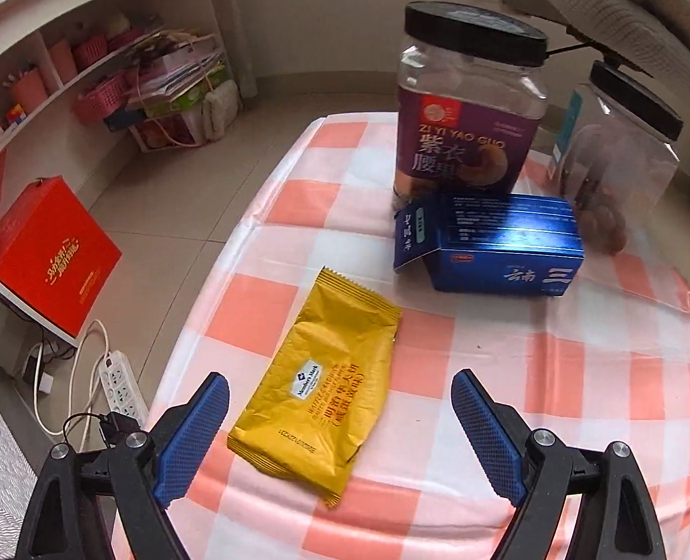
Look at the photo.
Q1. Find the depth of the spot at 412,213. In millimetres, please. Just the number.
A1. 216

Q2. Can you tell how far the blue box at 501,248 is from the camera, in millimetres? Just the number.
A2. 171

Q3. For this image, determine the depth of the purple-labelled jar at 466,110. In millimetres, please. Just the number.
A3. 150

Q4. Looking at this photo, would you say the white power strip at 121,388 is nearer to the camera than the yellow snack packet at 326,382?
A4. no

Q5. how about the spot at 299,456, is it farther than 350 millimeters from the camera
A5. no

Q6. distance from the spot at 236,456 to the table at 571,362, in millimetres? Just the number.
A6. 233

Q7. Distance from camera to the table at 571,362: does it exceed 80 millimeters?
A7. yes

